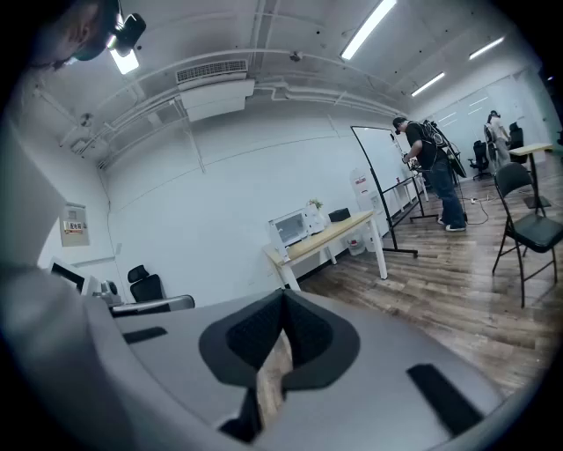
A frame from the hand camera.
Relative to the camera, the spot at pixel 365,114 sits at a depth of 2.84 m.
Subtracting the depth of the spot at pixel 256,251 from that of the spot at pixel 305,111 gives 0.45 m.
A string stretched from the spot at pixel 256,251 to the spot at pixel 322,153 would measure 2.07 m.
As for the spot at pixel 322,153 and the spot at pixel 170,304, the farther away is the spot at pixel 322,153.
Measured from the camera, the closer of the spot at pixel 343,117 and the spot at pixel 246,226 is the spot at pixel 246,226.
